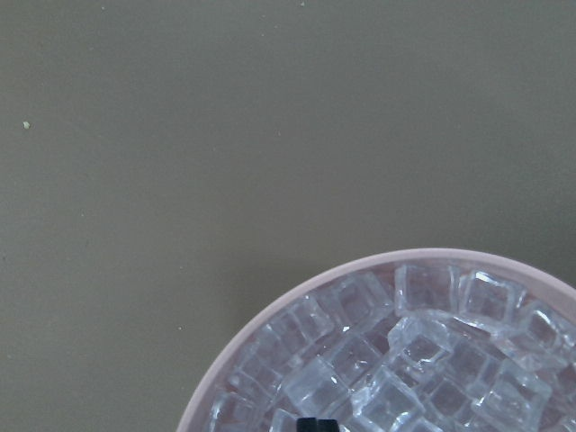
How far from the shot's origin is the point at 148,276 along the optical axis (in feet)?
0.81

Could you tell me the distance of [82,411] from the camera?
0.24m

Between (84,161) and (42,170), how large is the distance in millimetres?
25

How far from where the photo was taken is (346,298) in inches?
7.45

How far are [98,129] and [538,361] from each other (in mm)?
260

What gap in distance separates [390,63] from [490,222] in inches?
4.49

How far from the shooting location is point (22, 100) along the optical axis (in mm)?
244

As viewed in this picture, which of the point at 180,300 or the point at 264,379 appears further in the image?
the point at 180,300

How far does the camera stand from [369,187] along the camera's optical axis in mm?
252

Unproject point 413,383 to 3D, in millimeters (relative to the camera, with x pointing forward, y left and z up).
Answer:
(192, -57, -76)

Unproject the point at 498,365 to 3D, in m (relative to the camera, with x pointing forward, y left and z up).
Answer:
(0.192, -0.097, -0.068)

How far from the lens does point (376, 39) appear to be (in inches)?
9.95

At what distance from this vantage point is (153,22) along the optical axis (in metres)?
0.25

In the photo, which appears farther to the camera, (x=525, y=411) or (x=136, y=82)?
(x=136, y=82)

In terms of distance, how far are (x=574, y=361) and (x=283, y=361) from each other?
129mm

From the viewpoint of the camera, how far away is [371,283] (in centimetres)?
18.9

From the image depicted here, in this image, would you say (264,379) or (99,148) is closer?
(264,379)

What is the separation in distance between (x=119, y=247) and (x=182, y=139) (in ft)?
0.24

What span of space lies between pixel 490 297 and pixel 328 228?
0.317ft

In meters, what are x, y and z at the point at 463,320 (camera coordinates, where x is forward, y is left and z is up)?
(0.190, -0.079, -0.047)

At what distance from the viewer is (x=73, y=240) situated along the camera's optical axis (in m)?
0.24
